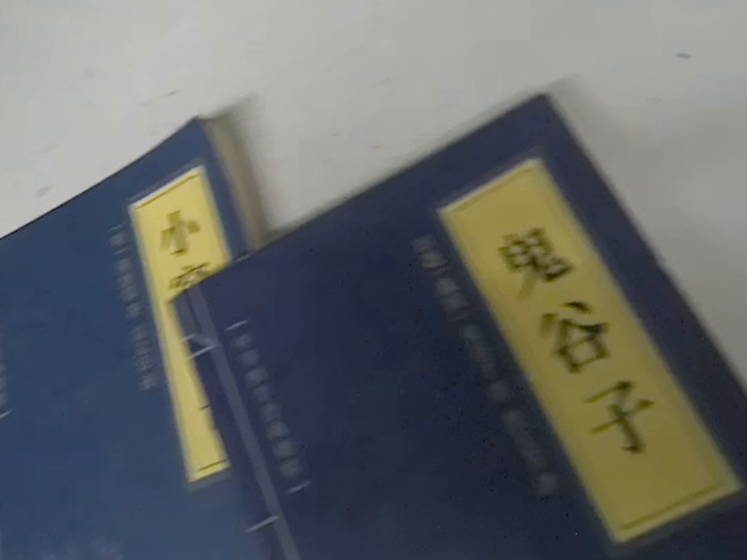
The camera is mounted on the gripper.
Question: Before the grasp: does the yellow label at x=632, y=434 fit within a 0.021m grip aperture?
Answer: no

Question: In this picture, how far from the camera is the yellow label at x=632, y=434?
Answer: 0.174m

